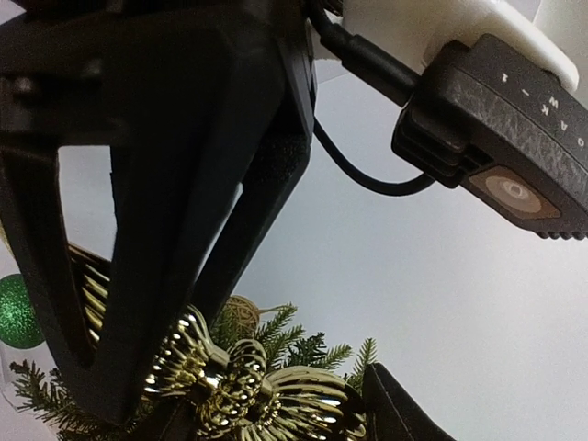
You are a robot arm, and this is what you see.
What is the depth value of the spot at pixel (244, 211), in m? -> It's roughly 0.082 m from the lens.
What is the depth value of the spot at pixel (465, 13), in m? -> It's roughly 0.047 m from the lens.
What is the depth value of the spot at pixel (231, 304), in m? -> It's roughly 0.319 m from the lens.
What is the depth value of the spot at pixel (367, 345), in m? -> It's roughly 0.268 m from the lens.
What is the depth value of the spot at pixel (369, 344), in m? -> It's roughly 0.269 m from the lens.
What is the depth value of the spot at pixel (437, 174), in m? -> It's roughly 0.070 m from the lens.
